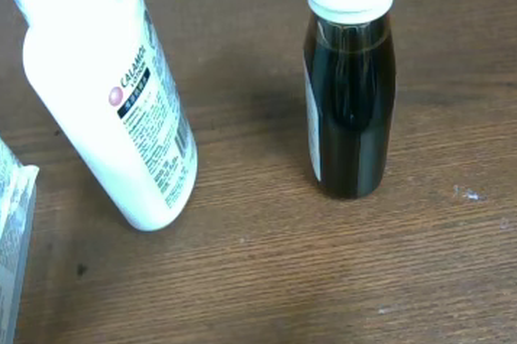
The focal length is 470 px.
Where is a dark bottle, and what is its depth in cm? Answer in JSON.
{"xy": [349, 94], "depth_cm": 17.1}
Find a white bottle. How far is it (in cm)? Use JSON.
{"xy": [119, 101], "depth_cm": 15.7}
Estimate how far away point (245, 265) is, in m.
0.211
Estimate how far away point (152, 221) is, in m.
0.212
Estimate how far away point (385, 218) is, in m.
0.220
